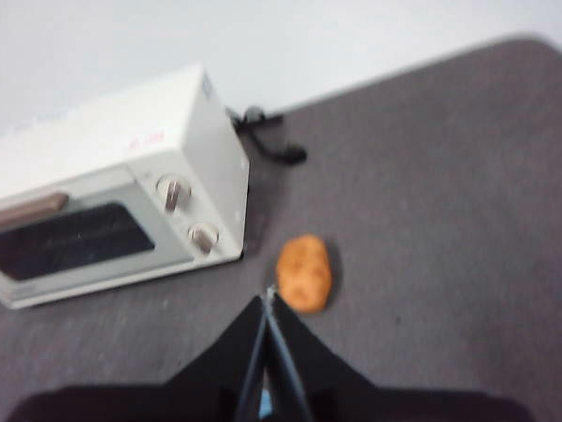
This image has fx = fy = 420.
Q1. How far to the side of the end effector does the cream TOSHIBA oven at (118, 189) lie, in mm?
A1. left: 164

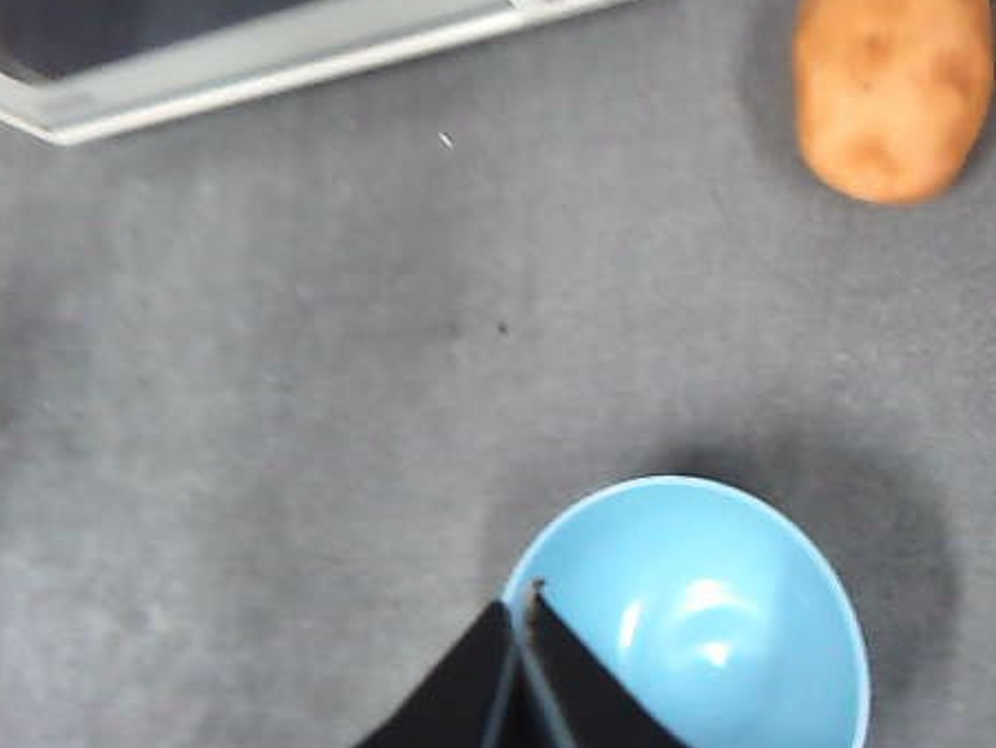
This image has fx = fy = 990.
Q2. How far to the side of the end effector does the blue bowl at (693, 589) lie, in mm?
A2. right: 60

